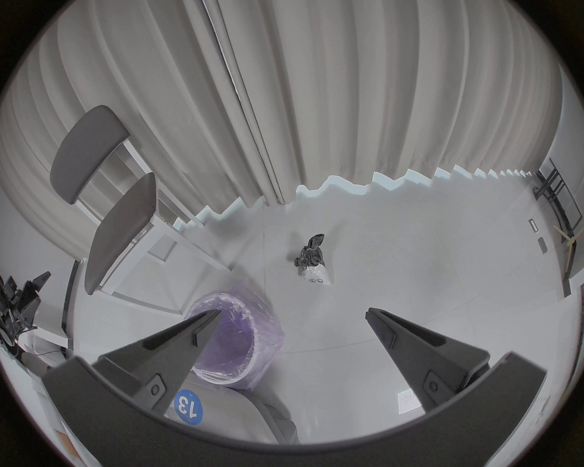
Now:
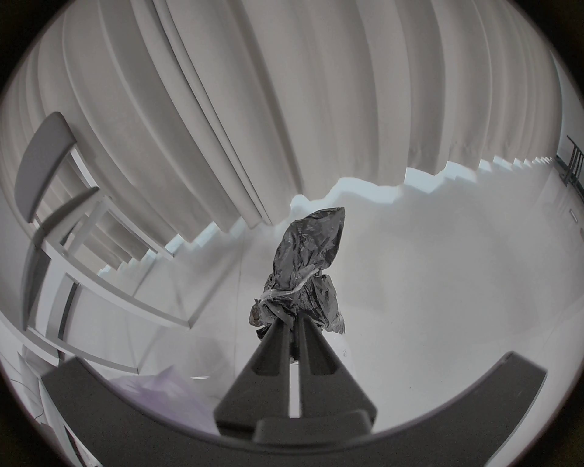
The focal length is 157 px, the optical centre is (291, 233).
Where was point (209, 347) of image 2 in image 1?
[246, 279]
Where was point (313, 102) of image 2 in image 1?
[318, 134]
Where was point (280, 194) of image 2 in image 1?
[291, 182]
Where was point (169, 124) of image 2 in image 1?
[222, 134]
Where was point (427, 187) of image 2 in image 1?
[390, 187]
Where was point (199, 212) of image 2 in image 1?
[229, 193]
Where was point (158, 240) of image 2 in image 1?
[192, 211]
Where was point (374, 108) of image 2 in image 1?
[356, 138]
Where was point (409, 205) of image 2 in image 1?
[372, 198]
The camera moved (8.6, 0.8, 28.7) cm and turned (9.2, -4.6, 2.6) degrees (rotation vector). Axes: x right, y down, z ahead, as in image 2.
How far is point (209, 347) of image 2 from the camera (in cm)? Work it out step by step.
In image 1: (246, 279)
Lens distortion: too large to triangulate
Estimated depth: about 32.1 cm
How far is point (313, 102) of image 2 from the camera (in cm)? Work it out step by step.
In image 1: (318, 134)
Lens distortion: too large to triangulate
Estimated depth: about 30.4 cm
